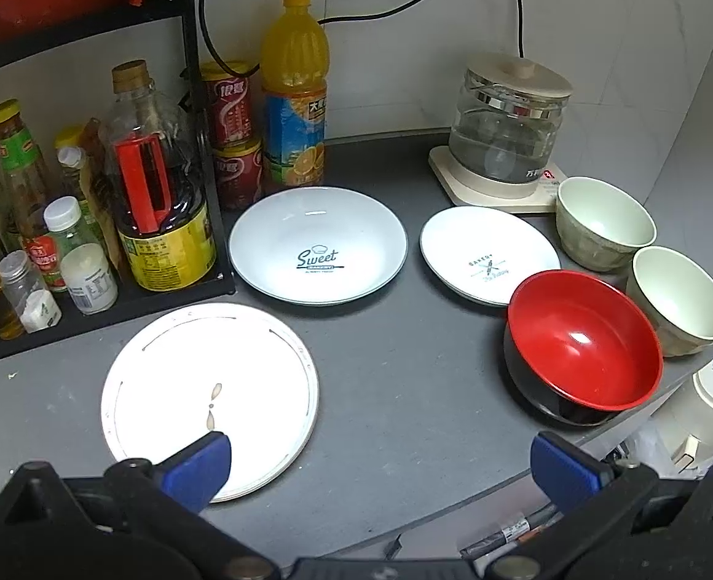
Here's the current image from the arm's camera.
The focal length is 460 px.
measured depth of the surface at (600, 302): 17.6 in
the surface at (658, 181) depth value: 42.3 in
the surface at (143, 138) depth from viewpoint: 14.3 in
